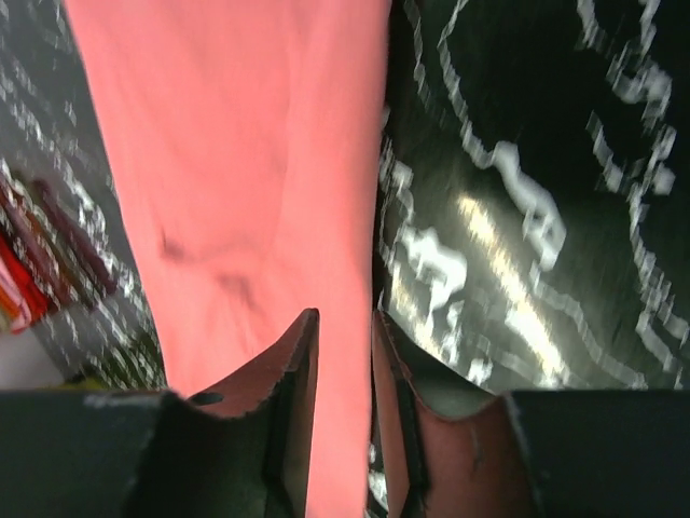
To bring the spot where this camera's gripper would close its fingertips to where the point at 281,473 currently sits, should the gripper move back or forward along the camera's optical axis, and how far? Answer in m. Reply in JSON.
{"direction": "back", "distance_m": 0.077}

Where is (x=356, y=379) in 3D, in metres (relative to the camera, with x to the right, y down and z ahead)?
(0.004, 0.072, 0.265)

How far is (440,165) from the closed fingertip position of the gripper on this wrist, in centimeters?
8.1

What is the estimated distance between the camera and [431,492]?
61 millimetres

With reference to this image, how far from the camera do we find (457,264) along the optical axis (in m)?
0.198

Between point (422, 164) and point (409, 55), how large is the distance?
0.145 feet

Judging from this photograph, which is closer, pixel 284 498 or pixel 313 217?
pixel 284 498

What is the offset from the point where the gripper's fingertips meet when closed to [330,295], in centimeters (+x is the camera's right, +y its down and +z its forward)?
(-0.9, -0.1, 9.8)

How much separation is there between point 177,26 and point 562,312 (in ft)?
0.810

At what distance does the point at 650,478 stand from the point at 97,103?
0.377 meters

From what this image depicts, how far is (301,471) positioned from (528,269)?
0.416 ft

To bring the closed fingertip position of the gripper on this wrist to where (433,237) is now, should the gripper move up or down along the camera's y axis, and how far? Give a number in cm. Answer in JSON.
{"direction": "up", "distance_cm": 3.1}

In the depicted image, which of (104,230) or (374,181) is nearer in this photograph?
(374,181)

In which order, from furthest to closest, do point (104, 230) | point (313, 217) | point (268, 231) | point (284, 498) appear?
point (104, 230), point (268, 231), point (313, 217), point (284, 498)

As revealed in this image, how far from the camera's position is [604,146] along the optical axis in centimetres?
14.4

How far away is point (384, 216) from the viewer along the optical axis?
21.0cm

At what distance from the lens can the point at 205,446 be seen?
1.77 inches

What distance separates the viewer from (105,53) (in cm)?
28.3

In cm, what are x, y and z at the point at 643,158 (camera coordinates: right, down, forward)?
(9.8, -3.5, 13.9)

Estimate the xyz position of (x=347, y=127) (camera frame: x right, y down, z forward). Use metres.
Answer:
(-0.001, -0.062, 0.194)

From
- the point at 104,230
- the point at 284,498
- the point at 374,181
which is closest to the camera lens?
the point at 284,498

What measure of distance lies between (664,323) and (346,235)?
0.141 metres

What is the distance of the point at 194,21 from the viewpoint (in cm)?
22.3

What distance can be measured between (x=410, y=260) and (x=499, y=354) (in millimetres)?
63

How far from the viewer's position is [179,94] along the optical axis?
0.257 meters

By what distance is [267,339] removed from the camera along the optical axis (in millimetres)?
307

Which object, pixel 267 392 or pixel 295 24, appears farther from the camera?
pixel 295 24
